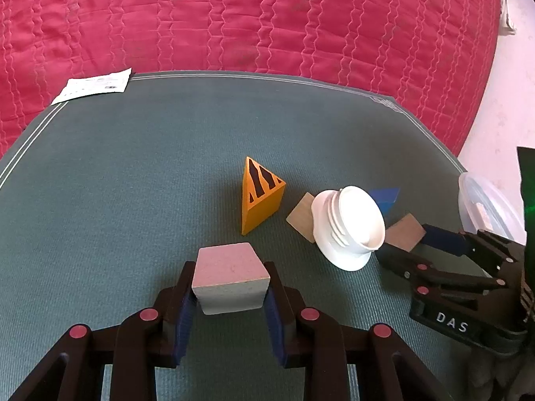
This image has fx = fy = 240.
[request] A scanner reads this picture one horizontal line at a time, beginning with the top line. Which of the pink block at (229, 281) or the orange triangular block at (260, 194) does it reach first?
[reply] The orange triangular block.
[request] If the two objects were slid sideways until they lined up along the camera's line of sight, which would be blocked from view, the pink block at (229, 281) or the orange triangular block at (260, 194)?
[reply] The orange triangular block.
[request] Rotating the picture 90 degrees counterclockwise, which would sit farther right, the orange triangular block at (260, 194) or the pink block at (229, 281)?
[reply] The pink block.
